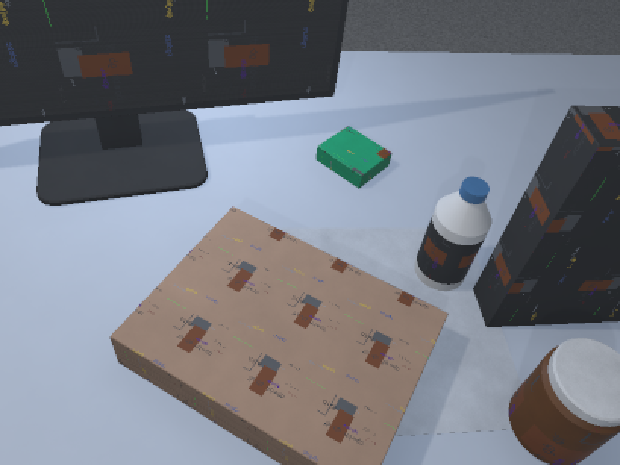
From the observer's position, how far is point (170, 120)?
2.747 ft

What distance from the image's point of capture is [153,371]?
1.826 ft

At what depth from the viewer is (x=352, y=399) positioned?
0.535 meters

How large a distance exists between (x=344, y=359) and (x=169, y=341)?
0.573ft

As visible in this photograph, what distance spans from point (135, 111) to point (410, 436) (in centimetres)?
52.5

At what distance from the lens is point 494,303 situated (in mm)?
637

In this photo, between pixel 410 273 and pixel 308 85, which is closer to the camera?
pixel 410 273

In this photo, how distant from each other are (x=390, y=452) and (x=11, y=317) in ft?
1.406

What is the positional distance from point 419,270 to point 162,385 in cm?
32.8

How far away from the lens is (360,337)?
57.7cm

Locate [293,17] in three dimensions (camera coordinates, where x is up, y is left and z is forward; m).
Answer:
(0.275, 0.021, 0.687)

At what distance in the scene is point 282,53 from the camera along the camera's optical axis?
28.54 inches

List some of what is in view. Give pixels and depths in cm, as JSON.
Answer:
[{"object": "jar", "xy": [575, 402], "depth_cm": 48.8}, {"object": "bottle", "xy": [454, 237], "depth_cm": 61.4}]

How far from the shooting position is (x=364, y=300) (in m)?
0.606

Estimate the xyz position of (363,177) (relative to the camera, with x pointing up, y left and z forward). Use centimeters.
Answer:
(7.8, -7.6, 78.0)

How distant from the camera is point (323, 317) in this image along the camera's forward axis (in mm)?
588
